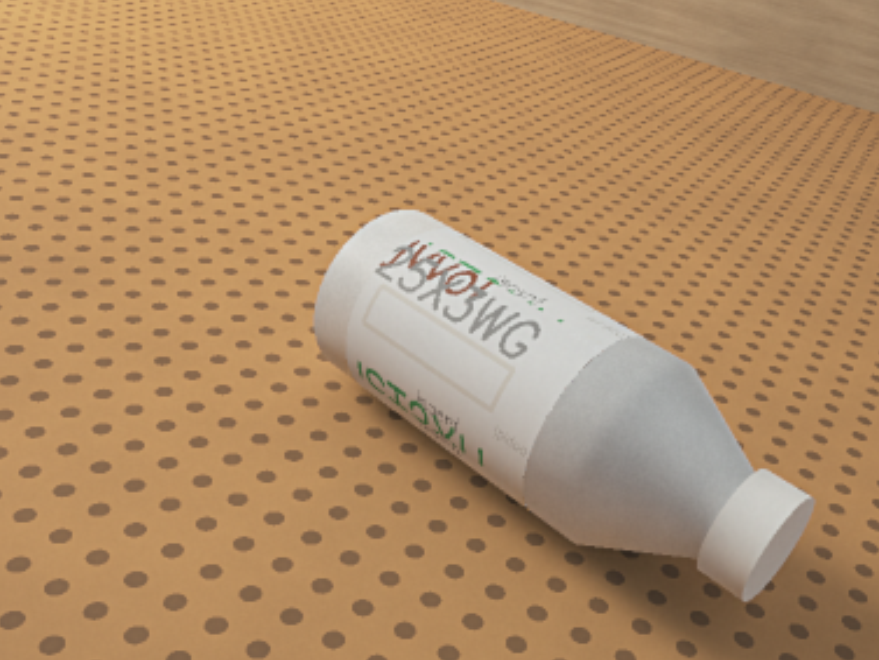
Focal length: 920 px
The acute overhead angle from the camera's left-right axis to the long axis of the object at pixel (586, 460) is 46°.
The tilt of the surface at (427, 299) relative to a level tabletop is 42°.
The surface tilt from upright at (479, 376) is 28°.
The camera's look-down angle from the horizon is 30°.
